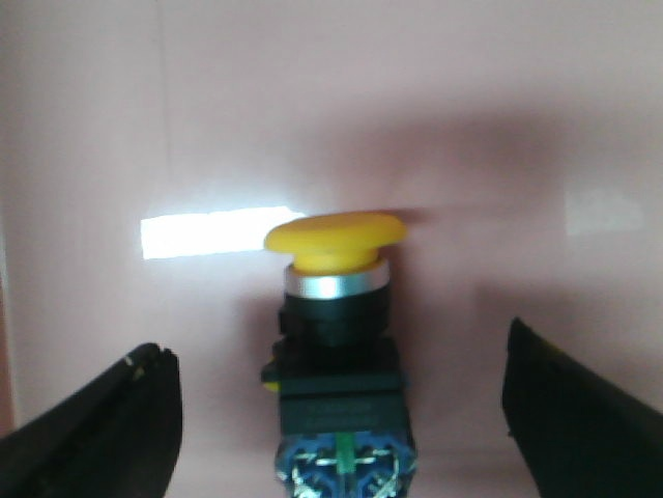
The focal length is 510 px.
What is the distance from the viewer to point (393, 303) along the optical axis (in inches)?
6.35

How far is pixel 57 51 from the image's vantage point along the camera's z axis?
6.40 inches

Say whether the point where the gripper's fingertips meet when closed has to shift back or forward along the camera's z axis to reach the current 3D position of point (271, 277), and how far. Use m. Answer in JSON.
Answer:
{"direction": "forward", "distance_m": 0.046}

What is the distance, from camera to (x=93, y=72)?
0.533 ft

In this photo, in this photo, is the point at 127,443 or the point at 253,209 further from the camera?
the point at 253,209

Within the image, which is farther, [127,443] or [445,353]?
[445,353]

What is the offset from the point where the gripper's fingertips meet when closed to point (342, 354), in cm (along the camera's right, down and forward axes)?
(0.1, -0.2, 1.4)

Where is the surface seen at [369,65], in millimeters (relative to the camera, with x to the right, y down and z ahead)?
(13, -53, 159)

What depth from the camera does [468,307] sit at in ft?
0.529

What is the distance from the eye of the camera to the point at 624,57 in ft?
0.512

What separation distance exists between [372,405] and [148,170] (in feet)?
0.325

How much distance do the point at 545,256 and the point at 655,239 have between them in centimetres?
3.3

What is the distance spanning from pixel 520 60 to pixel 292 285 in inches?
3.88

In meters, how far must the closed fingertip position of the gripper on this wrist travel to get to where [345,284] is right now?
0.022

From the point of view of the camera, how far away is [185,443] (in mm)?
167

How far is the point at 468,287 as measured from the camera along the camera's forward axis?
0.528 feet

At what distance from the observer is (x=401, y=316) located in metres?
0.162

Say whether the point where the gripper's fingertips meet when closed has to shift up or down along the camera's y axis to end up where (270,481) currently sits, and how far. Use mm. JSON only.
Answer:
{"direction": "down", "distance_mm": 47}

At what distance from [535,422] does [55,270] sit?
14.6 cm

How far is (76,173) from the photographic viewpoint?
164 millimetres

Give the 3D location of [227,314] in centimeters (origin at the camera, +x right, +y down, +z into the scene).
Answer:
(-3.2, 2.5, 16.4)

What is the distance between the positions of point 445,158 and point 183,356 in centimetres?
10.5

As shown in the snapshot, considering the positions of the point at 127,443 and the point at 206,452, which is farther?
the point at 206,452

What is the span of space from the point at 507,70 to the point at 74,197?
0.142 meters

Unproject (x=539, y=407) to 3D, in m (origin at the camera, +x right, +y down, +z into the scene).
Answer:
(0.041, 0.033, 0.099)
